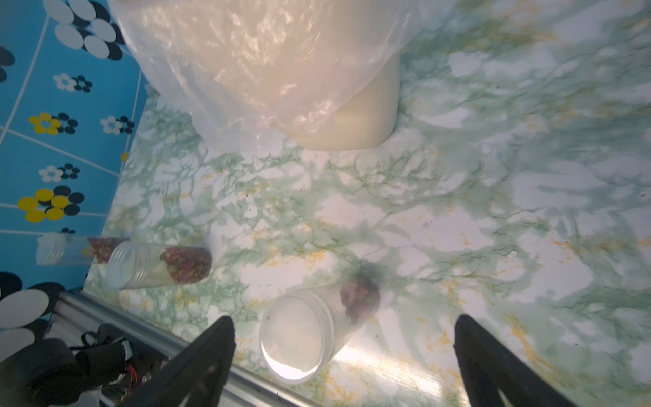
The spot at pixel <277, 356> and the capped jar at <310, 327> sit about 0.030 metres from each other.
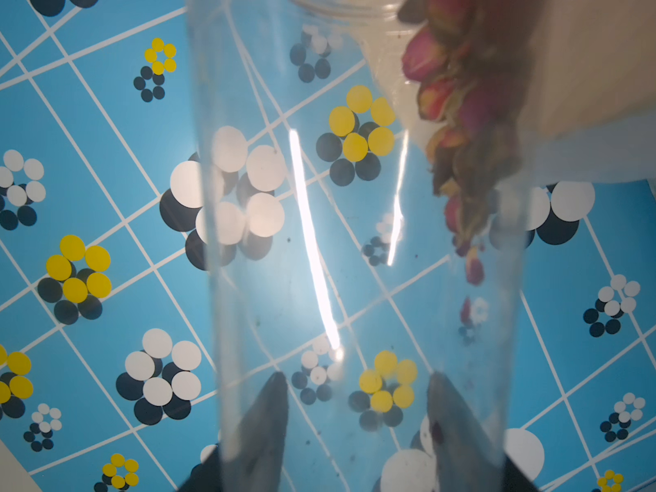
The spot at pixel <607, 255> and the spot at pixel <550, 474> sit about 0.309 metres from each other.
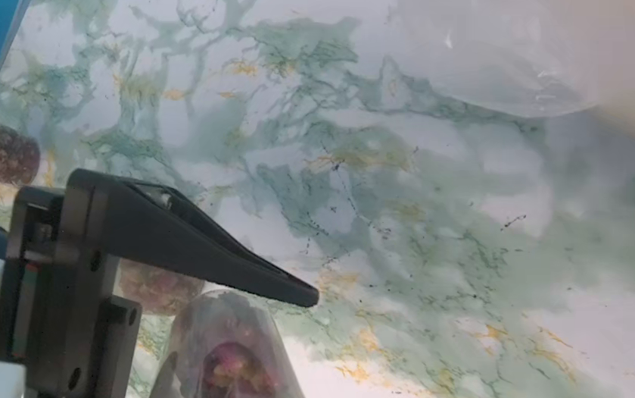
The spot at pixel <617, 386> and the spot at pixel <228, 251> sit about 0.233 metres from each other.
